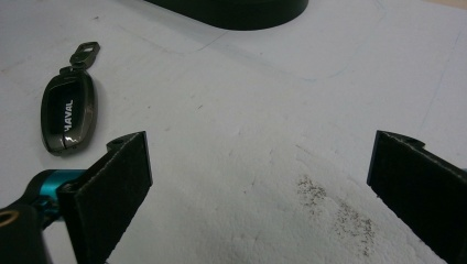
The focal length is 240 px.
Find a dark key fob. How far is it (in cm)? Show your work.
Pixel: (68, 108)
Opposite edges: (43, 96), (95, 99)
Size in pixels = √((95 − 43)² + (99 − 96)²) = 52 px
Real size ≈ 4.0 cm
Depth = focal length × real size ÷ size in pixels = 240 × 4.0 ÷ 52 = 18.5 cm
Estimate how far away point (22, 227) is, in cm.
5.2
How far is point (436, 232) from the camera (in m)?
0.062
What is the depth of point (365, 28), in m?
0.253
